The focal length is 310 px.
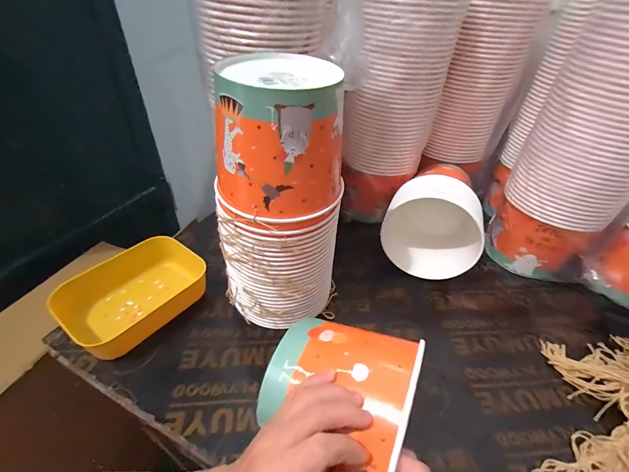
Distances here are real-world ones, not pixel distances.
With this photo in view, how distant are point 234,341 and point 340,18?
1.514 ft

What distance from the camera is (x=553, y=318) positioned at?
53.9cm

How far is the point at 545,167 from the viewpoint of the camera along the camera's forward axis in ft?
1.56

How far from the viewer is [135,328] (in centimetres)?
41.7

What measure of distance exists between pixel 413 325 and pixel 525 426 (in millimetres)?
184

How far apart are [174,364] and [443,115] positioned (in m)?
0.64

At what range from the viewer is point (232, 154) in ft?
1.02

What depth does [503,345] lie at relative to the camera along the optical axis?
47.8cm

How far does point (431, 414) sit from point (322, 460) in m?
0.25

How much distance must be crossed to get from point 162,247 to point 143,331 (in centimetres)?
16.3

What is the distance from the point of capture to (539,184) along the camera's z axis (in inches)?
19.24

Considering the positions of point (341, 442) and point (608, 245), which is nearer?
point (341, 442)

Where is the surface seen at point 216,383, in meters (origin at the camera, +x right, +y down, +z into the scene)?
(-0.131, 0.197, 0.410)

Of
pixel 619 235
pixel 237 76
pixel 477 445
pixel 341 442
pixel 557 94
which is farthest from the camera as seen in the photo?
pixel 619 235

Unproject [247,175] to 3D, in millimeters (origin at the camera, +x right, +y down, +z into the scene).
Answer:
(-70, -62, 316)

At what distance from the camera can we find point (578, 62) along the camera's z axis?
43.5 cm

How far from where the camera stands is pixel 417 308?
52.7cm

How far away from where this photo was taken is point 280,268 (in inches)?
15.22

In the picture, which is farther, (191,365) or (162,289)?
(162,289)

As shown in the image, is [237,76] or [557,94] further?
[557,94]

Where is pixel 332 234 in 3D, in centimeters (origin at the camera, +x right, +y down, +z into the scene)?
(2.5, -0.1, 43.0)

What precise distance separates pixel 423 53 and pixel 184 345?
1.884 ft

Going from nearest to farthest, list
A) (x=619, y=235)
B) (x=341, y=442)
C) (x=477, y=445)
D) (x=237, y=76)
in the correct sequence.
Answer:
(x=341, y=442) → (x=237, y=76) → (x=477, y=445) → (x=619, y=235)
